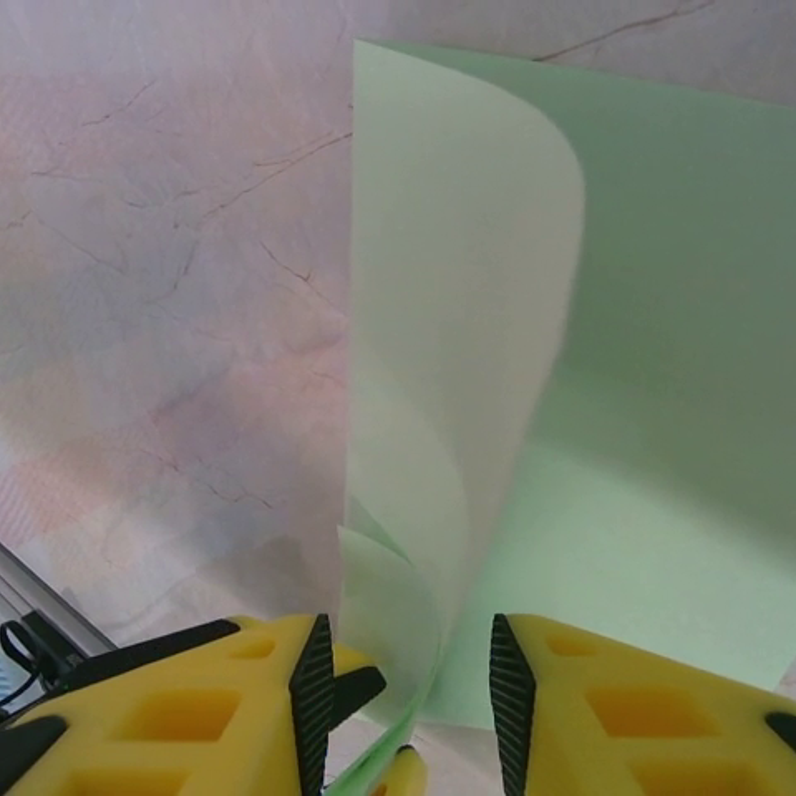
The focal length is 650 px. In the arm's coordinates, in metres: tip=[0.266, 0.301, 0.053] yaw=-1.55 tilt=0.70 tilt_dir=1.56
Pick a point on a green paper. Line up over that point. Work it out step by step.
Green paper: pixel (733, 430)
Spot straight below the gripper: (555, 512)
Offset right in the picture ~ 0.027 m
Offset up in the picture ~ 0.026 m
Picture right, in the arm's axes = (cos(yaw), sin(yaw)) = (cos(-1.55), sin(-1.55)) = (0.021, -1.000)
Picture up, in the arm's axes = (-sin(yaw), cos(yaw)) = (1.000, 0.021)
Move = offset right * picture right + offset up * picture up = 0.027 * (0.021, -1.000) + 0.026 * (1.000, 0.021) = (0.027, -0.026) m
Goal = tip + move = (0.266, 0.301) + (0.027, -0.026) = (0.293, 0.275) m
Length of the move = sqrt(0.027**2 + (-0.026)**2) = 0.037 m
Lined up before the move (within 0.02 m)? 0.037 >= 0.02, so no
